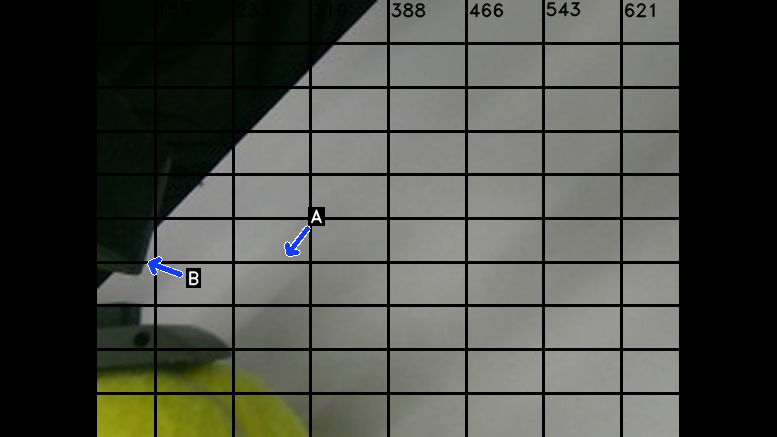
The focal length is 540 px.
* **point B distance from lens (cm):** 22.6
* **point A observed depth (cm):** 20.0
